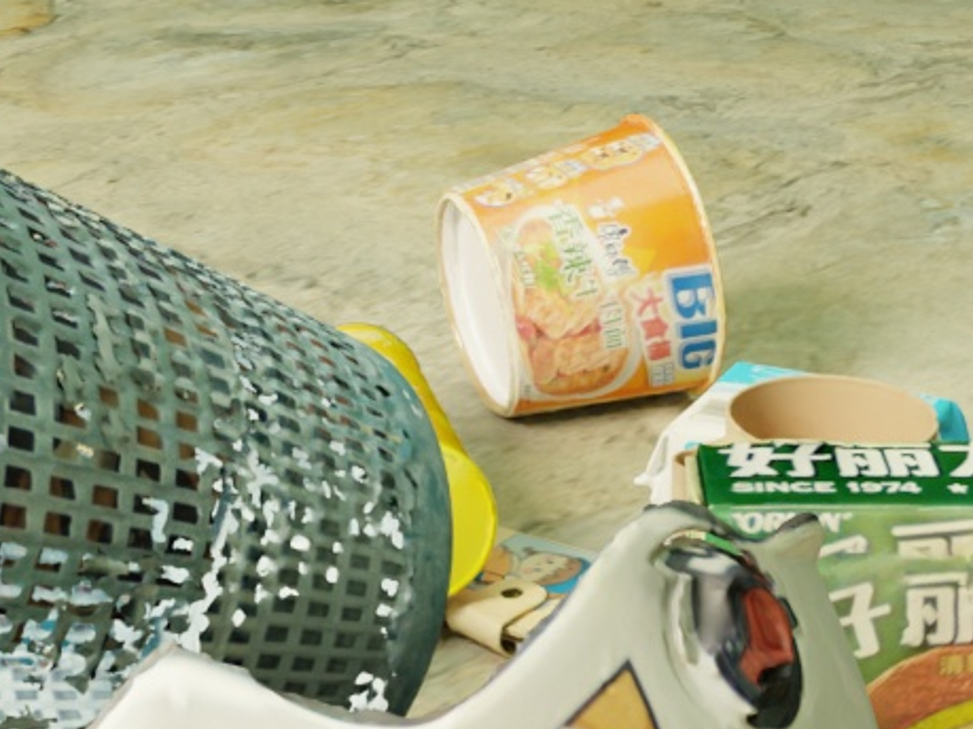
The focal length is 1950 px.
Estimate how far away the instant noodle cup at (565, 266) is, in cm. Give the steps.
Endpoints: (625, 117), (690, 392)
Physical size ≈ 14.7 cm
Size in the image = √((690 − 625)² + (392 − 117)²) = 283 px
Depth = focal length × physical size / size in the image = 1950 × 14.7 / 283 = 101.3 cm
